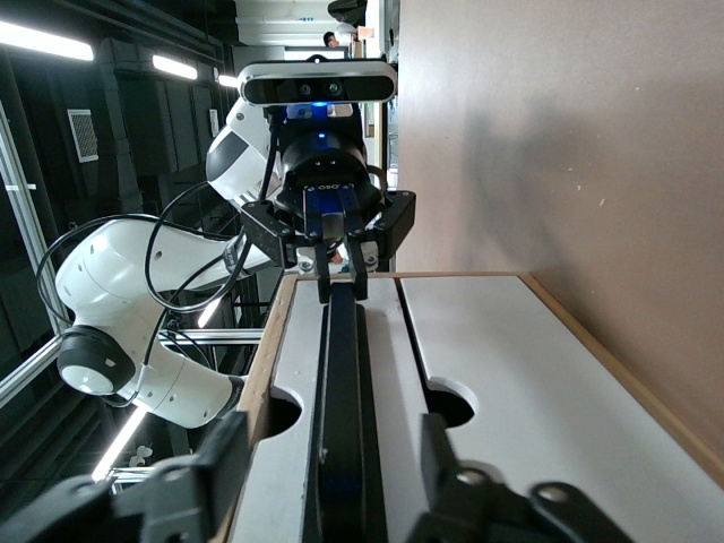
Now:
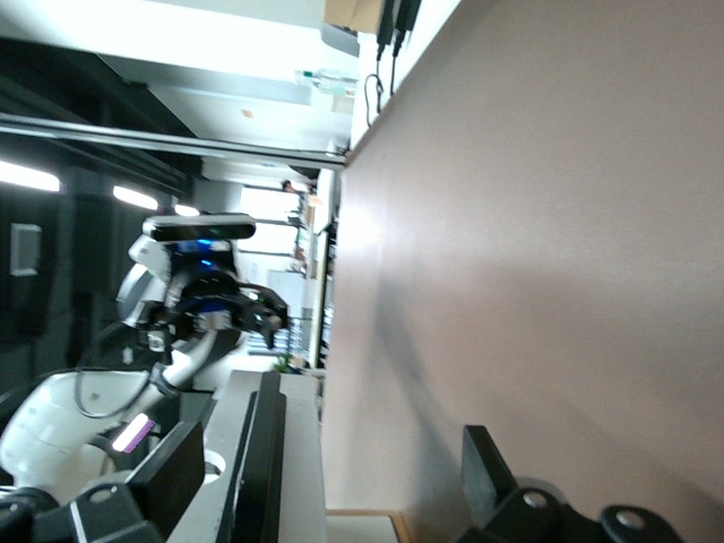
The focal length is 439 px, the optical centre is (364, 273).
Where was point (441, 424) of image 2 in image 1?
[632, 87]
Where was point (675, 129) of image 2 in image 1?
out of view
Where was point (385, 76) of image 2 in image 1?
out of view
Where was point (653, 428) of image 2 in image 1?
out of view
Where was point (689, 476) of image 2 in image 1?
out of view
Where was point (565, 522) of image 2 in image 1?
on the gripper
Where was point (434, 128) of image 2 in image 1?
out of view
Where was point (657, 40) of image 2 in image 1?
out of view
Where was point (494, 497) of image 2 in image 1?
on the gripper
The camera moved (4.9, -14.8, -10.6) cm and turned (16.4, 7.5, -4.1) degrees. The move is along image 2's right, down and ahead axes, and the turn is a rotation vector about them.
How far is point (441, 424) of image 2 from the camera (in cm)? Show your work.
Same point in image 1: (632, 87)
Lens distortion: small
With the camera's turn undone = (632, 87) rotated by (-16.4, -7.5, 4.1) degrees = (551, 244)
Parallax in y = 244 - 424 = -180 px
Pixels from centre = 244 - 273 = -29 px
Depth = (focal length * move down - pixels from centre * move ahead) / parallax = (439 * (-14.8) - (-29) * (-10.6)) / (-180) = (-6497.2 - 307.4) / (-180) = -6804.6 / (-180) = 37.8 cm
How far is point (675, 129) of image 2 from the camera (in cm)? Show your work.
Same point in image 1: out of view, so can't triangulate
Depth by eye ≈ 15.8 cm
